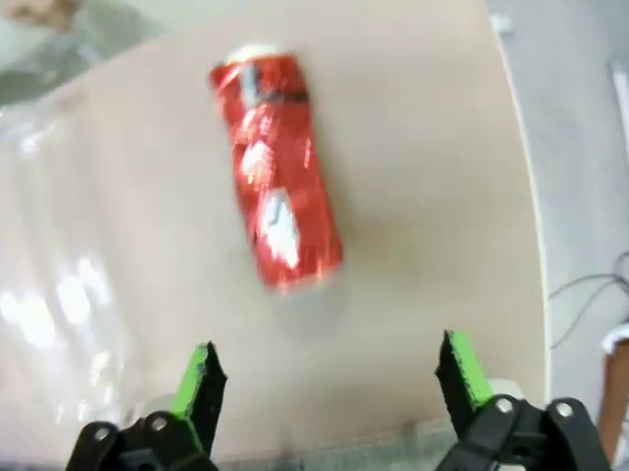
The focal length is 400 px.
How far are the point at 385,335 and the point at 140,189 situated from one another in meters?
0.19

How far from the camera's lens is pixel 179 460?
0.08 metres

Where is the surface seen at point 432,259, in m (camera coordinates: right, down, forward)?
(0.077, 0.015, 0.252)

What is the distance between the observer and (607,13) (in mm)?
923

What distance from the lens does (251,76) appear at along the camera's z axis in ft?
0.63

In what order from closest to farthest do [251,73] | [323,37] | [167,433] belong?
1. [167,433]
2. [251,73]
3. [323,37]

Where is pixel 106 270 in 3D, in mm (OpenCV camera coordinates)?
(-149, 24, 260)

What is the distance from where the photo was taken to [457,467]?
70 mm

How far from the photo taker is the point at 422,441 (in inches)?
10.46

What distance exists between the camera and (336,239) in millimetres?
217

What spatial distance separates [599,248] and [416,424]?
1185 millimetres

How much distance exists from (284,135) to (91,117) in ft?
0.49

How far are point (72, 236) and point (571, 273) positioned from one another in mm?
1319

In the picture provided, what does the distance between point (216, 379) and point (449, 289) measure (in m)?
0.18

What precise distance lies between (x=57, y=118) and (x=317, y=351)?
0.25m

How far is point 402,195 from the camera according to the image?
0.25m

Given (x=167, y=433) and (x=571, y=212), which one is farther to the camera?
(x=571, y=212)

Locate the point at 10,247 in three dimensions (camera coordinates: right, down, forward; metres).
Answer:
(-0.248, 0.006, 0.259)

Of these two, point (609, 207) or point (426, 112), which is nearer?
point (426, 112)

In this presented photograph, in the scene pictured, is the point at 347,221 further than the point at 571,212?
No

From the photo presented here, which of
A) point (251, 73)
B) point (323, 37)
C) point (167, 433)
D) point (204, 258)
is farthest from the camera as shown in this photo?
point (204, 258)

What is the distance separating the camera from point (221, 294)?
0.26m

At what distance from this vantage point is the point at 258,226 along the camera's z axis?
20.2 cm
